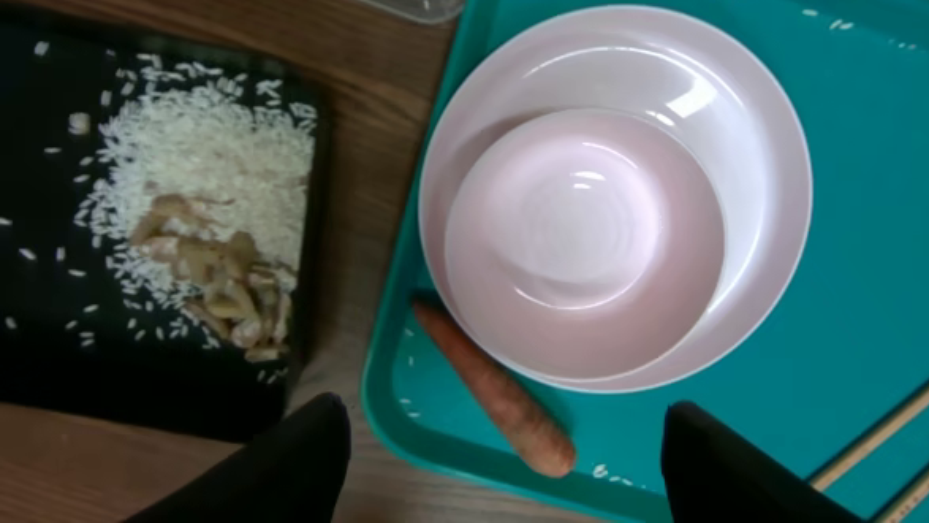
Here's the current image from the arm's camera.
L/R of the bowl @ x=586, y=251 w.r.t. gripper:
right
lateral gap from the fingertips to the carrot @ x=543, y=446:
right 0.7 inches
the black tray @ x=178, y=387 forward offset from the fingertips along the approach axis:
5.8 inches
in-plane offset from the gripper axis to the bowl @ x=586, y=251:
right 1.6 inches, down 2.0 inches
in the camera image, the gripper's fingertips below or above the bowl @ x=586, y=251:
below
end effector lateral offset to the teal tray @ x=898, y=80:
right 7.6 inches
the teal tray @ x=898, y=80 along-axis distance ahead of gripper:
7.5 inches
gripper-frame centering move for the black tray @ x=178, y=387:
left 7.2 inches, down 5.0 inches
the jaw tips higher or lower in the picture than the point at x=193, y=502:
higher
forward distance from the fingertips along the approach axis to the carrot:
4.8 inches
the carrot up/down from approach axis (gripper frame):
down 5.6 inches
